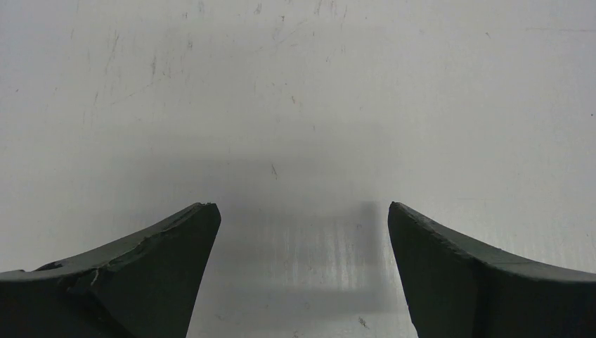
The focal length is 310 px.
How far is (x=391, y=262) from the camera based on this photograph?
0.548 feet

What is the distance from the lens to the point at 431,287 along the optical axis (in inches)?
3.99

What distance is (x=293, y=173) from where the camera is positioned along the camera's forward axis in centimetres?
19.5

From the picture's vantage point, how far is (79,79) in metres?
0.216

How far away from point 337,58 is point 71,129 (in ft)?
0.626

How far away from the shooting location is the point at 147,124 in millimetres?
205

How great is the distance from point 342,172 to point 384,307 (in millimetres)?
83

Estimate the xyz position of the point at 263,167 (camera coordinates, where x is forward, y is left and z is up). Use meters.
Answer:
(0.196, 0.025, 0.002)

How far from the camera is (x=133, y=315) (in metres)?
0.079

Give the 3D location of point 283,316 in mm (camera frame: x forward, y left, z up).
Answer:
(170, 11, -81)

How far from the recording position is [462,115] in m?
0.213

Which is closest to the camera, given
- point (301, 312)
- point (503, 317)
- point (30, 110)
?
point (503, 317)

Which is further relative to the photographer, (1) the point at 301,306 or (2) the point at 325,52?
(2) the point at 325,52

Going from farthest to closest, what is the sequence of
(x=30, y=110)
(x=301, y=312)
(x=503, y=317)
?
1. (x=30, y=110)
2. (x=301, y=312)
3. (x=503, y=317)

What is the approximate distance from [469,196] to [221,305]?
165mm

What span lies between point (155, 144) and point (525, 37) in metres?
0.285

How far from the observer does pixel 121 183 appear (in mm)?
192

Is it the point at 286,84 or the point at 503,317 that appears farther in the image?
the point at 286,84

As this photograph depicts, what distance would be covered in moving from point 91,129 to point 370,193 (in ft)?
0.623

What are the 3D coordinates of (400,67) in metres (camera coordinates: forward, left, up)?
(0.222, -0.072, 0.076)

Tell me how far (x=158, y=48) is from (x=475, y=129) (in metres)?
0.235

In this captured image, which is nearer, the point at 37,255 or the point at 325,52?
the point at 37,255

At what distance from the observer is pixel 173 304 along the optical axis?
104 millimetres
